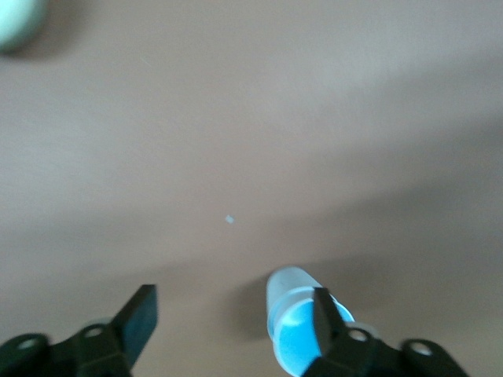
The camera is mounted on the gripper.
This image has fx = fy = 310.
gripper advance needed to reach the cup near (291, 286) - 14.8 centimetres
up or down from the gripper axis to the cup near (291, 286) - Down
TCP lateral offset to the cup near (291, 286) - Right: 4.9 centimetres
